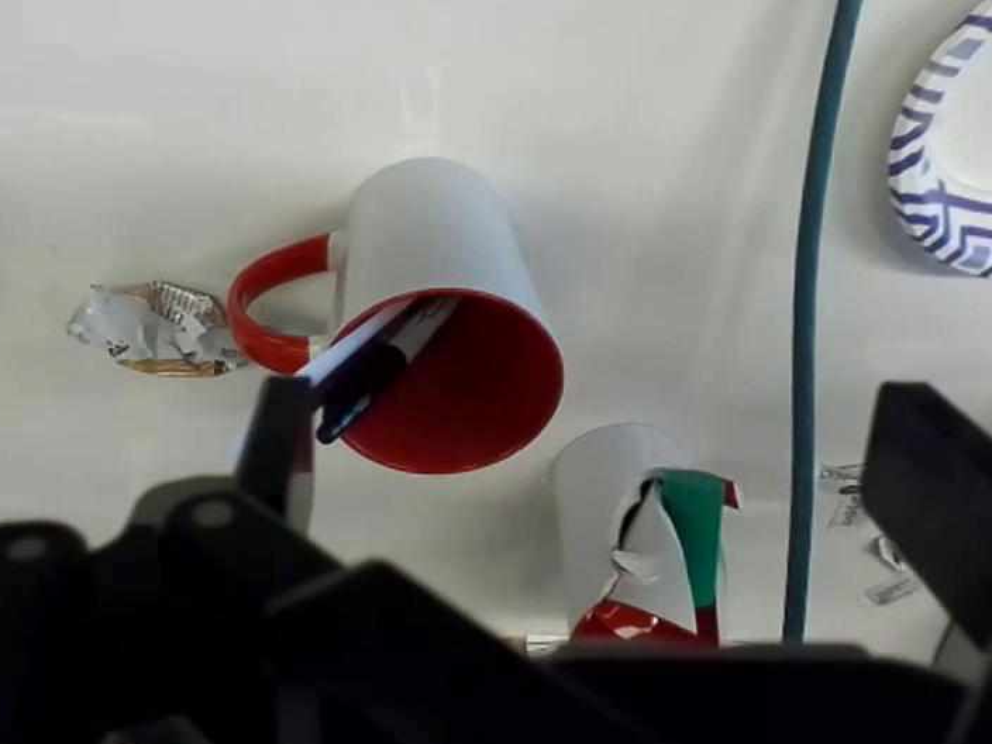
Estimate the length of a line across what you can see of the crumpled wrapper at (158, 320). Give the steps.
Actual size ≈ 4.4 cm
Opposite edges: (158, 281), (158, 375)
Size in the image = 375 - 281 = 94 px
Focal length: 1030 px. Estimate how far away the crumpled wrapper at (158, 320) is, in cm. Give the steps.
Depth = focal length × actual size / size in the image = 1030 × 4.4 / 94 = 48.2 cm
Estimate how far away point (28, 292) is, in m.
0.485
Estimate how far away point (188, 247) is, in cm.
47.1
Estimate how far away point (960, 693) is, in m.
0.084
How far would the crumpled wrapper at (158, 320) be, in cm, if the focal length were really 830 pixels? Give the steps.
Depth = focal length × actual size / size in the image = 830 × 4.4 / 94 = 38.9 cm
